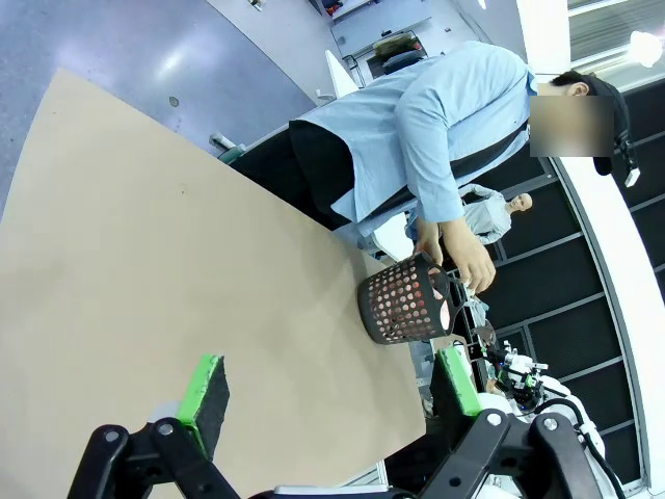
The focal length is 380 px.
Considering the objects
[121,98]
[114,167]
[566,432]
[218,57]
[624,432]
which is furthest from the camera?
[624,432]

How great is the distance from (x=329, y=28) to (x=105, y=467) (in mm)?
6075

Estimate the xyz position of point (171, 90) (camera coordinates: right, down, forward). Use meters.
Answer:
(-0.922, -0.949, 1.898)

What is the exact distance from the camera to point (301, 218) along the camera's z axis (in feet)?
2.81

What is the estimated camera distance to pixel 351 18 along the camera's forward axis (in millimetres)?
4940

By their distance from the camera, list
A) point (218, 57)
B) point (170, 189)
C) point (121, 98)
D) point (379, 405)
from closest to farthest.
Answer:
1. point (170, 189)
2. point (379, 405)
3. point (121, 98)
4. point (218, 57)

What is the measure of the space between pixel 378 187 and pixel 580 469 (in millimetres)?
832

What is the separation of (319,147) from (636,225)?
4687 mm

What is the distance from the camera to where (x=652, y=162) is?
11.606 feet

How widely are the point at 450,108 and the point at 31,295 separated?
0.81 meters

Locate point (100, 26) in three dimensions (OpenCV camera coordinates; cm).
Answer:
(-123.9, -122.5, 147.2)

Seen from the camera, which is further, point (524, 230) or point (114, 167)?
point (524, 230)

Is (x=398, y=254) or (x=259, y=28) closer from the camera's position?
(x=398, y=254)

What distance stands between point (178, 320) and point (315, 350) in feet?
1.08

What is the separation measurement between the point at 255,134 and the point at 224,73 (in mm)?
539

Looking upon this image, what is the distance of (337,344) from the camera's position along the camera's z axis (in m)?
0.81

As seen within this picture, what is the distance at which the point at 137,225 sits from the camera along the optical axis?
0.44 m

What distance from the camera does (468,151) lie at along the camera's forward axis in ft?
2.85

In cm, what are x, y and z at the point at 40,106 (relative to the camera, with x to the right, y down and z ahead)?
(-35.3, -18.0, 33.1)

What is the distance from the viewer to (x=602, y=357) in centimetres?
366.2

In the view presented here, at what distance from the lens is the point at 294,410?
0.60 metres

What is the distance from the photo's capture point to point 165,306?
442 mm

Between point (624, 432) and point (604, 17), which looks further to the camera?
point (624, 432)
